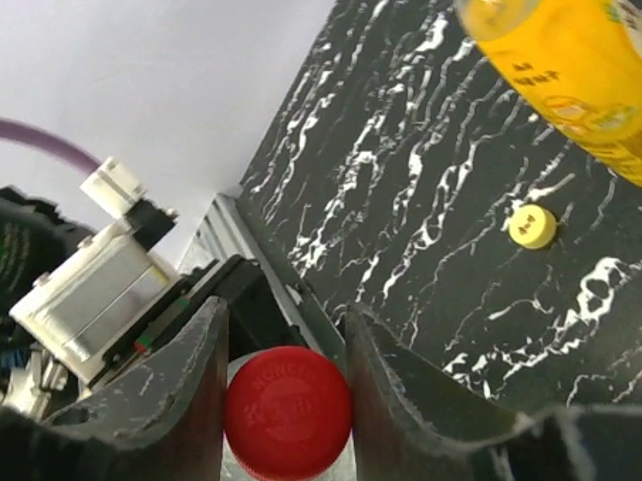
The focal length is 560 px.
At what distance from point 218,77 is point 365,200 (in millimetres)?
340

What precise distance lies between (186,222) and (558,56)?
2.345 ft

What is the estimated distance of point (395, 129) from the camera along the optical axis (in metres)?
0.57

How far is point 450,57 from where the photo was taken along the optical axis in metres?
0.53

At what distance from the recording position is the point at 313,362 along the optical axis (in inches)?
5.27

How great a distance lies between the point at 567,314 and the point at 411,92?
28.6 centimetres

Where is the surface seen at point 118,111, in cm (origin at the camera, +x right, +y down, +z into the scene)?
(-28.1, -17.9, 75.9)

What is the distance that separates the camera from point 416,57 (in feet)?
1.88

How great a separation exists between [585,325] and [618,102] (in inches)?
5.98

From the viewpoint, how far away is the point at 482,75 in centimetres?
49.2

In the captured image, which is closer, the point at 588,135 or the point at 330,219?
the point at 588,135

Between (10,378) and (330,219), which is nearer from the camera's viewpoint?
(330,219)

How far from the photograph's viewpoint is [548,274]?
38.9 centimetres

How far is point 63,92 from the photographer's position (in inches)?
28.37

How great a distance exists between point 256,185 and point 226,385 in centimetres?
66.7

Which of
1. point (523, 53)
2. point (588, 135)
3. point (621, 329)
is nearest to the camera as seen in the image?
point (523, 53)

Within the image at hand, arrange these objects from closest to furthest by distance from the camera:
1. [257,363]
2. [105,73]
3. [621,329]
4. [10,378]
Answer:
1. [257,363]
2. [621,329]
3. [105,73]
4. [10,378]

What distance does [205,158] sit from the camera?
838 mm

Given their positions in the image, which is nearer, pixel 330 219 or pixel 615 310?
pixel 615 310

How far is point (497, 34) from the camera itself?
0.803ft

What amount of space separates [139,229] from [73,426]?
0.459 feet

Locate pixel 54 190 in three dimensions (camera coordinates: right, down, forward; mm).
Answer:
(-384, -72, 784)

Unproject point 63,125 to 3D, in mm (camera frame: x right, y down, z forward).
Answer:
(-352, -157, 743)
